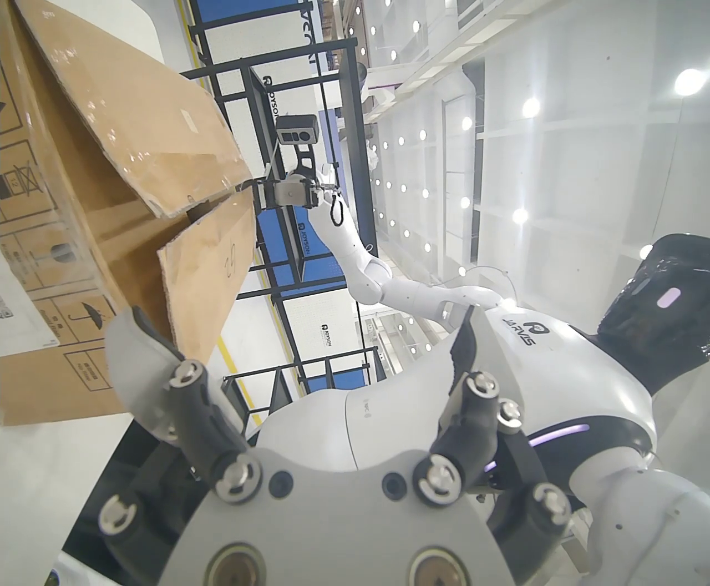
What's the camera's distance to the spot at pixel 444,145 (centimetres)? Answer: Approximately 519.3 centimetres
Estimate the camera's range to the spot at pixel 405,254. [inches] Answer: Approximately 282.2 inches
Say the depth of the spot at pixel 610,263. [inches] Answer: Approximately 136.0 inches
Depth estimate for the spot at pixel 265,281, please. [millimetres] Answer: Approximately 3384 millimetres
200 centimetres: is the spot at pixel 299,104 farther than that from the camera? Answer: Yes
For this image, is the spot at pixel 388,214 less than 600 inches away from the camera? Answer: Yes
